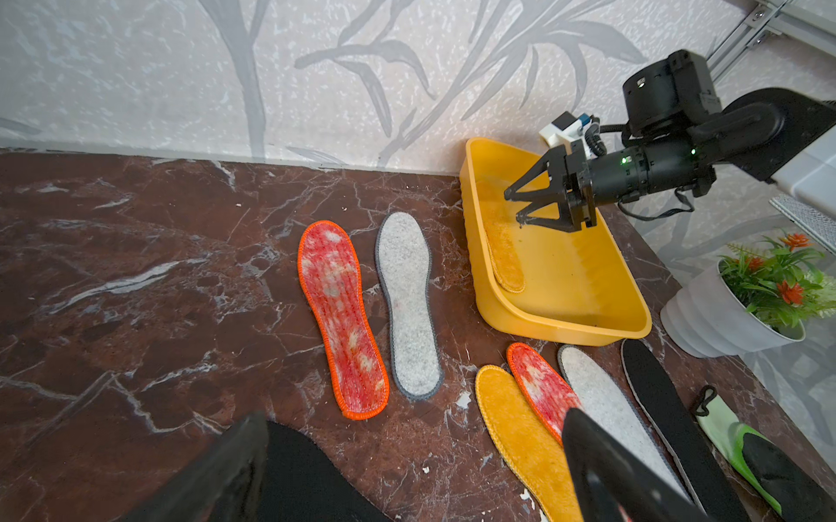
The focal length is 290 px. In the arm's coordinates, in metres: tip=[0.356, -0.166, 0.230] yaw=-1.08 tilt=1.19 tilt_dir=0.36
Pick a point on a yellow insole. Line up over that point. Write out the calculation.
Yellow insole: pixel (529, 448)
Where the gripper would land: (340, 485)
Gap right in the picture ≈ 0.195 m
Gap up in the picture ≈ 0.033 m
Picture right, in the arm's axes = (cos(yaw), sin(yaw)) = (cos(-1.08), sin(-1.08)) = (0.471, -0.882)
Picture up, in the arm's axes = (-sin(yaw), cos(yaw)) = (0.882, 0.471)
Move = gap right · picture right + gap up · picture up = 0.195 · (0.471, -0.882) + 0.033 · (0.882, 0.471) = (0.121, -0.156) m
Goal = tip + move = (0.356, -0.166) + (0.121, -0.156) = (0.477, -0.322) m
Distance to move = √(0.121² + (-0.156)²) = 0.197 m
Lined up before the move (within 0.02 m)? 0.197 ≥ 0.02, so no
